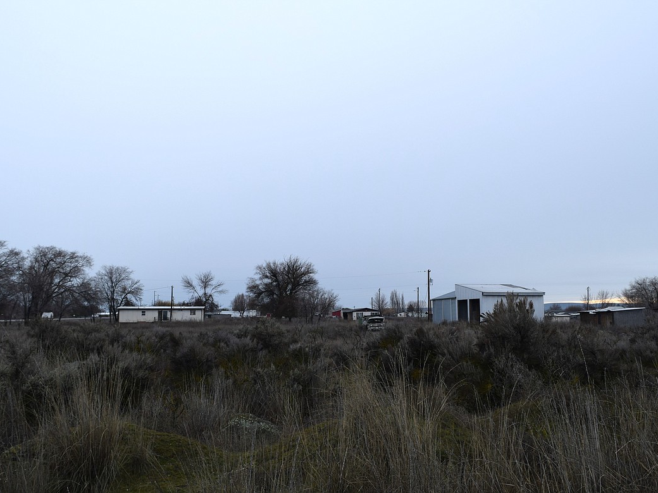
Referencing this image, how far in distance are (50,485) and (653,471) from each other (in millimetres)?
4145

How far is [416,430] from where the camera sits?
10.8 feet

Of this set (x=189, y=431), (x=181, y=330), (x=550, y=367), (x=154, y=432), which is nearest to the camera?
(x=154, y=432)

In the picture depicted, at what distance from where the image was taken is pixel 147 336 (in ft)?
48.1

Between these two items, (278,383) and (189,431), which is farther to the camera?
(278,383)

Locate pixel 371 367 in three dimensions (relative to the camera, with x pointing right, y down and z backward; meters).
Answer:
(0.67, 1.94, -7.13)

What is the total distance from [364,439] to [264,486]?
0.93 meters

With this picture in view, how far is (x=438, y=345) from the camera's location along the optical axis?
365 inches

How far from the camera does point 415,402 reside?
5.03 metres

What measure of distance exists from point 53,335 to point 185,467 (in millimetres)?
9889

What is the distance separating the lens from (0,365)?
20.5 ft

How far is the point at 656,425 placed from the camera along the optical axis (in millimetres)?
3619

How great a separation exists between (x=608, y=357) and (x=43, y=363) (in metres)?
9.31

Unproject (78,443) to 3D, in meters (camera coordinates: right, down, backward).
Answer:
(-1.96, 1.55, -3.56)

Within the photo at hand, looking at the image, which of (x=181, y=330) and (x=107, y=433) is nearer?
(x=107, y=433)

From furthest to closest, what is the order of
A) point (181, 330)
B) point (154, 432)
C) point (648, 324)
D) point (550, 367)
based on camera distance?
point (181, 330), point (648, 324), point (550, 367), point (154, 432)

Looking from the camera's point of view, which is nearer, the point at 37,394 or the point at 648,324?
the point at 37,394

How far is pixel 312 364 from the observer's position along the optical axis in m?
9.37

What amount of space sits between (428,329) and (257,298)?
53.5 meters

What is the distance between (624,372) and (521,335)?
64.4 inches

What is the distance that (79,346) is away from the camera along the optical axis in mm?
10610

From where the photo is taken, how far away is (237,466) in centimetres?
327

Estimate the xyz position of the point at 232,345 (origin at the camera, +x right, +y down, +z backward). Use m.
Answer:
(-2.65, 2.73, -12.38)
